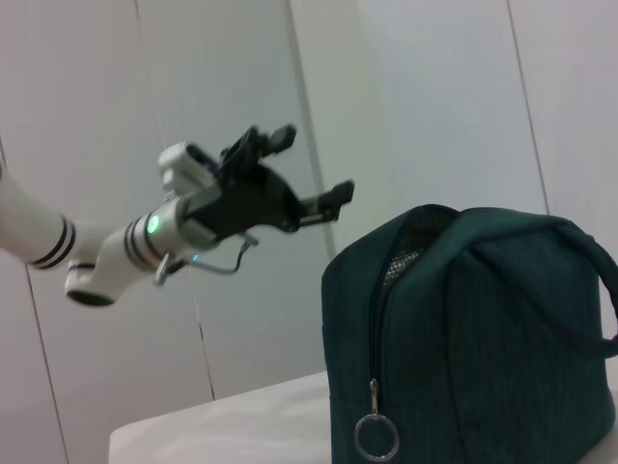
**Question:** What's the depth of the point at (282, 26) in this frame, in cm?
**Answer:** 149.7 cm

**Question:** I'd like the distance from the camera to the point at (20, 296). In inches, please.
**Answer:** 54.5 in

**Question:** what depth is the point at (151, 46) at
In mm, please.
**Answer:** 1442 mm

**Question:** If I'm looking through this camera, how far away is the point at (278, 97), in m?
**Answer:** 1.499 m

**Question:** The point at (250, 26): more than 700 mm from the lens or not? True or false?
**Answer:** true

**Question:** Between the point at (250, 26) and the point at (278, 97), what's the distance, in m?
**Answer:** 0.187 m

